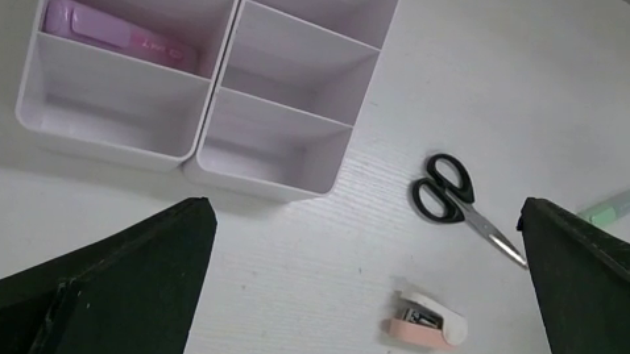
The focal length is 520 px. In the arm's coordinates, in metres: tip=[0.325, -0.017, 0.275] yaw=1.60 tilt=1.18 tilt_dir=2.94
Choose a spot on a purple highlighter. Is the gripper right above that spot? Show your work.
Purple highlighter: at (69, 19)
Where the gripper would land: (204, 248)
Gap right in the picture ≈ -0.096 m
Gap up in the picture ≈ 0.117 m
Picture right, in the arm's axes = (cos(yaw), sin(yaw)) = (cos(1.60), sin(1.60)) = (-0.029, 1.000)
Picture up, in the arm's axes = (-sin(yaw), cos(yaw)) = (-1.000, -0.029)
Move = gap right × picture right + gap up × picture up = -0.096 × (-0.029, 1.000) + 0.117 × (-1.000, -0.029) = (-0.114, -0.099) m
New position = tip + move = (0.325, -0.017) + (-0.114, -0.099) = (0.211, -0.116) m
Distance to move = √((-0.114)² + (-0.099)²) = 0.151 m
Lined up (within 0.02 m)? 0.151 ≥ 0.02, so no
